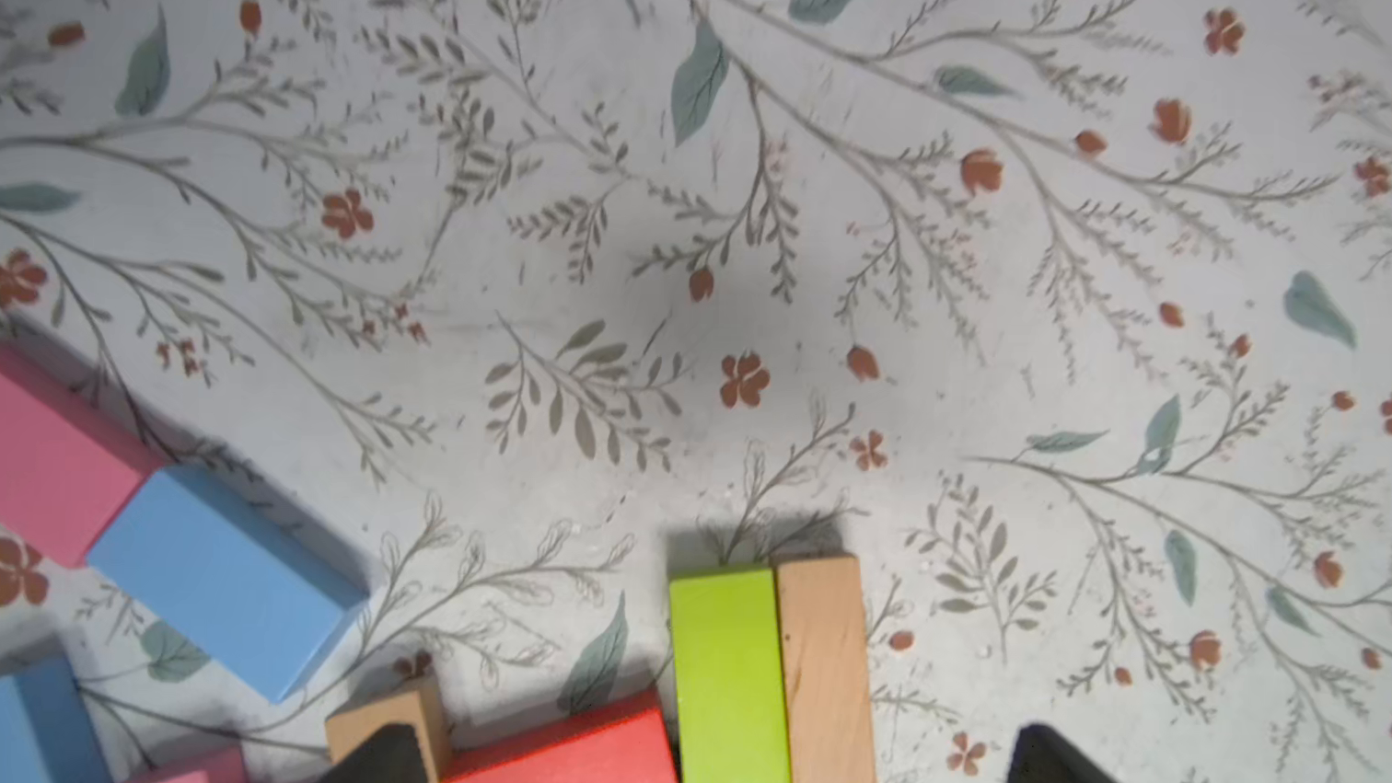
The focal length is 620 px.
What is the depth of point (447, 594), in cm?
18.0
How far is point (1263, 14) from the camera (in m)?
0.225
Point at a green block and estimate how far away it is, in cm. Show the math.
Pixel: (723, 605)
Endpoints: (677, 695), (782, 687)
Apparent span = sqrt((782 - 677)**2 + (695 - 687)**2) = 105 px
Physical span ~ 3.0 cm
Depth = focal length * physical span / apparent span = 620 * 3.0 / 105 = 17.7 cm
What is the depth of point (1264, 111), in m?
0.222
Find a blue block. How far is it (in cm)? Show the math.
Pixel: (189, 548)
Endpoints: (129, 503), (326, 654)
Apparent span = sqrt((326 - 129)**2 + (654 - 503)**2) = 248 px
Physical span ~ 6.2 cm
Depth = focal length * physical span / apparent span = 620 * 6.2 / 248 = 15.5 cm
